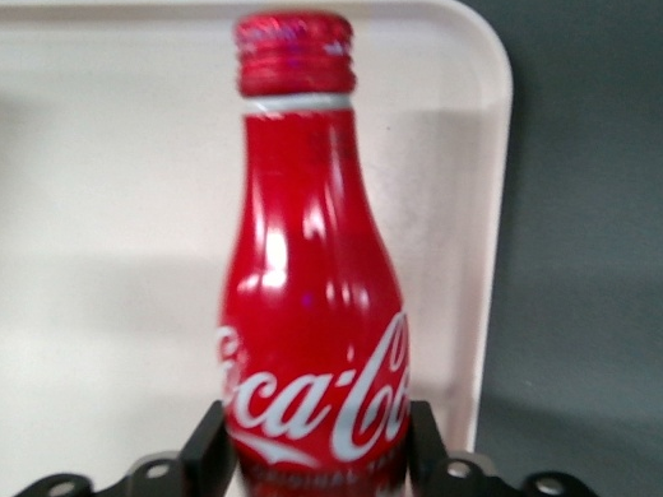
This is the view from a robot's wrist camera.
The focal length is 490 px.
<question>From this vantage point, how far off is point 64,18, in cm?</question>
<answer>about 21.9 cm</answer>
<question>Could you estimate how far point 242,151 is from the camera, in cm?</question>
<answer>about 20.6 cm</answer>
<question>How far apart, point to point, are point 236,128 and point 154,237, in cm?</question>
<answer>about 6.0 cm</answer>
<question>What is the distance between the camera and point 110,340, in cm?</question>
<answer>about 22.2 cm</answer>
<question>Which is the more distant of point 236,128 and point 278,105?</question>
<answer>point 236,128</answer>
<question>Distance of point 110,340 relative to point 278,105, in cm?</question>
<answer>about 16.1 cm</answer>
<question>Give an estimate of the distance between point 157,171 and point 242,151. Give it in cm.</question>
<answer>about 4.0 cm</answer>
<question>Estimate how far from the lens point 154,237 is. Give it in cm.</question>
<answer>about 21.6 cm</answer>
